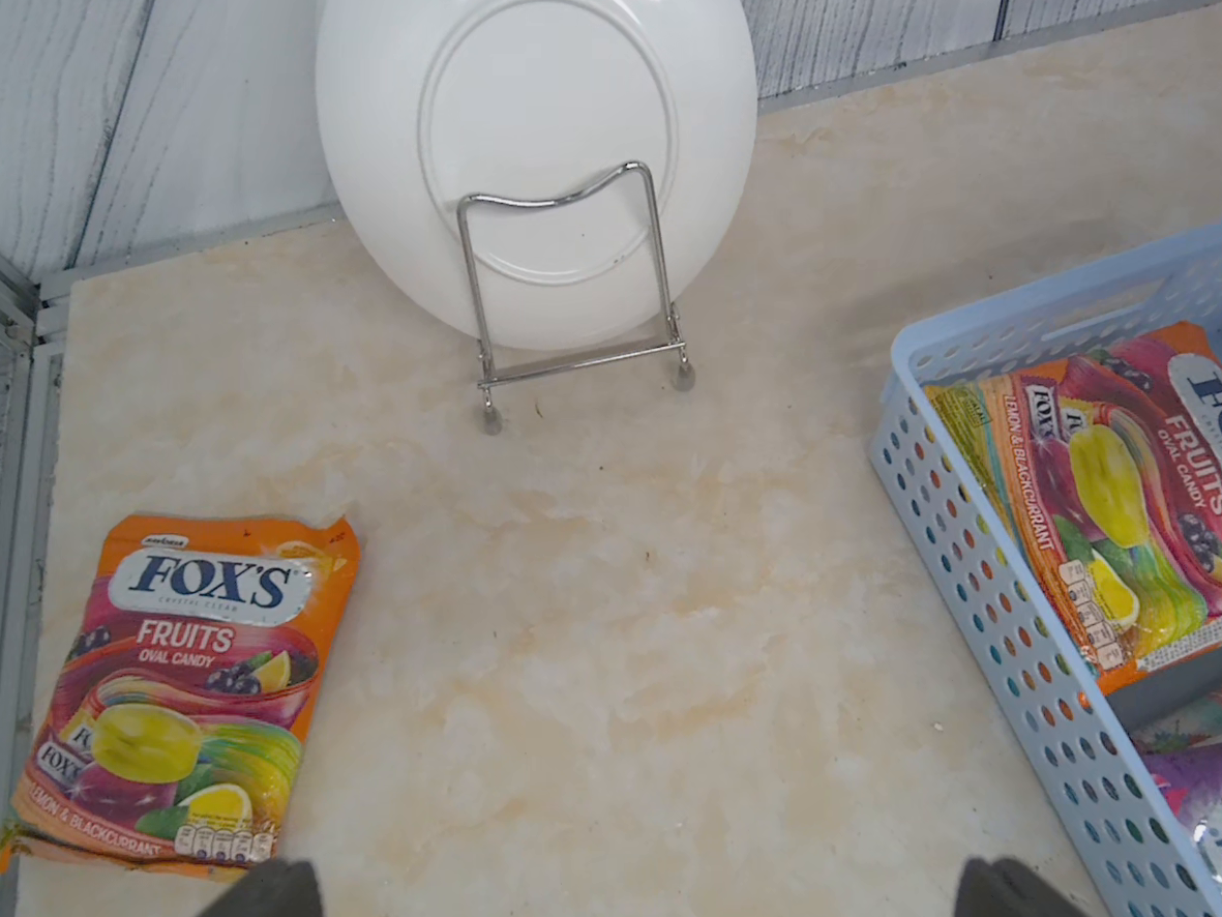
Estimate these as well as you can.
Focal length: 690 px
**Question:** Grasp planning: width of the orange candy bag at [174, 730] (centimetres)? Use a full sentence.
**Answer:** In reality, the orange candy bag at [174, 730] is 11.9 cm wide.

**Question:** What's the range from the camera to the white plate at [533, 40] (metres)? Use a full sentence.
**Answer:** From the lens, the white plate at [533, 40] is about 0.278 m away.

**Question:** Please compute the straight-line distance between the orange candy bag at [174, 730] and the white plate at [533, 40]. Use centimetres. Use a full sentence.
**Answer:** The straight-line distance between the orange candy bag at [174, 730] and the white plate at [533, 40] is 31.6 cm.

